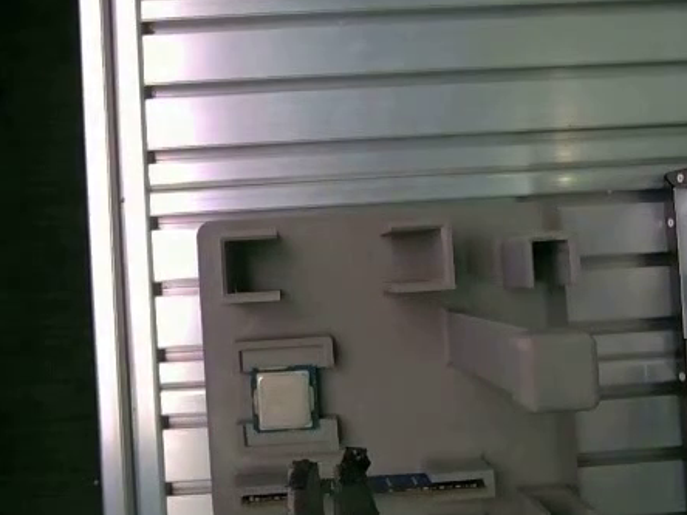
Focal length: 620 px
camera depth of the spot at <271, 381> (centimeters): 34.9
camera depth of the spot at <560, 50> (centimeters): 39.2
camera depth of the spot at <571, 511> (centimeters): 35.4
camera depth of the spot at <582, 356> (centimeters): 23.6
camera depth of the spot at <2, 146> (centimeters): 117.0
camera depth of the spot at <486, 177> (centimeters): 38.6
